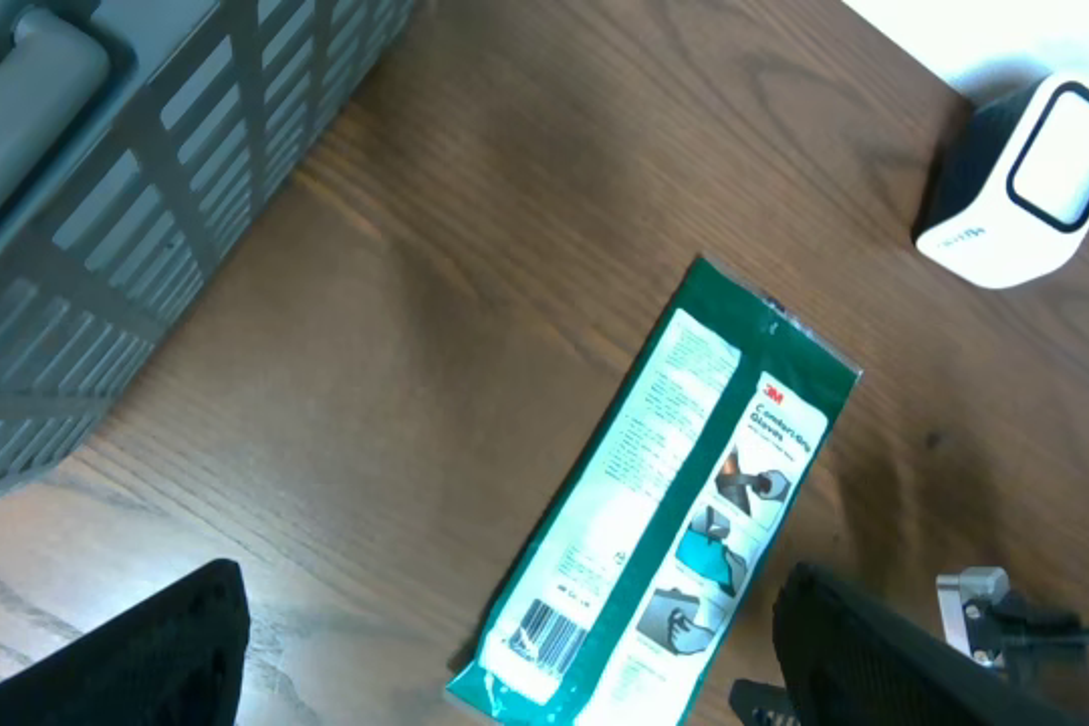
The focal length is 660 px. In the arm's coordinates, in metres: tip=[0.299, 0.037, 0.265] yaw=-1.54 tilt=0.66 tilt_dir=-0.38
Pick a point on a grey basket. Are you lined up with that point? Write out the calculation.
Grey basket: pixel (19, 329)
Where the gripper would land if lowered straight down: (360, 493)
Offset right in the picture ~ -0.094 m
Offset up in the picture ~ 0.047 m
Picture right, in the arm's axes = (cos(yaw), sin(yaw)) = (cos(-1.54), sin(-1.54)) = (0.031, -1.000)
Picture up, in the arm's axes = (-sin(yaw), cos(yaw)) = (1.000, 0.031)
Move = offset right * picture right + offset up * picture up = -0.094 * (0.031, -1.000) + 0.047 * (1.000, 0.031) = (0.044, 0.095) m
Target = tip + move = (0.299, 0.037) + (0.044, 0.095) = (0.343, 0.132) m
Length of the move = sqrt(0.044**2 + 0.095**2) = 0.105 m
Lined up (within 0.02 m)? 0.105 >= 0.02, so no
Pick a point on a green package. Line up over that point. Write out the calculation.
Green package: pixel (606, 628)
Where the gripper would land if lowered straight down: (360, 493)
Offset right in the picture ~ 0.137 m
Offset up in the picture ~ -0.075 m
Picture right, in the arm's axes = (cos(yaw), sin(yaw)) = (cos(-1.54), sin(-1.54)) = (0.031, -1.000)
Picture up, in the arm's axes = (-sin(yaw), cos(yaw)) = (1.000, 0.031)
Move = offset right * picture right + offset up * picture up = 0.137 * (0.031, -1.000) + (-0.075) * (1.000, 0.031) = (-0.071, -0.139) m
Target = tip + move = (0.299, 0.037) + (-0.071, -0.139) = (0.228, -0.102) m
Length of the move = sqrt((-0.071)**2 + (-0.139)**2) = 0.156 m
Lined up before moving (within 0.02 m)? 0.156 >= 0.02, so no
